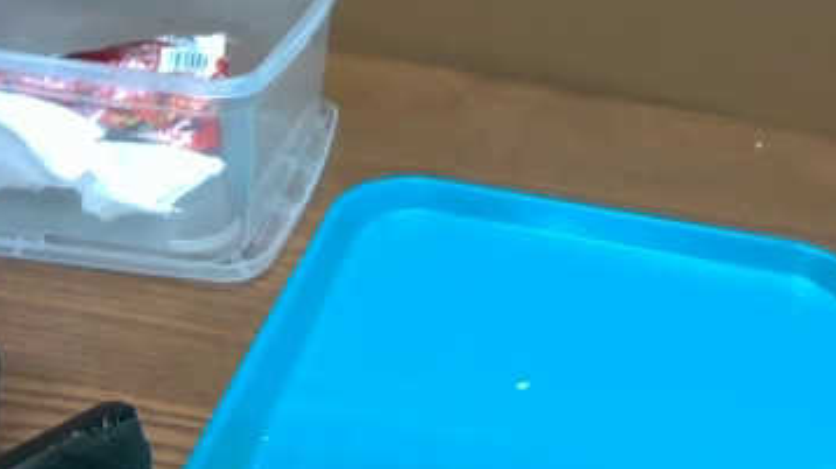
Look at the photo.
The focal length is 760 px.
[request] I'm aiming for the tray at (566,395): left or right from here? Return JSON.
[reply] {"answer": "right"}
[request] The red snack wrapper sideways from the fingers: how far, in millimeters? Return JSON. Positive means left.
[reply] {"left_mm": 156}
[request] Give me the range from the camera to the tray at (566,395). [millimeters] Return JSON.
[reply] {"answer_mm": 327}
[request] What is the remaining forward travel for the fingers to reach the red snack wrapper, in millimeters? Return JSON.
[reply] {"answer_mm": 227}
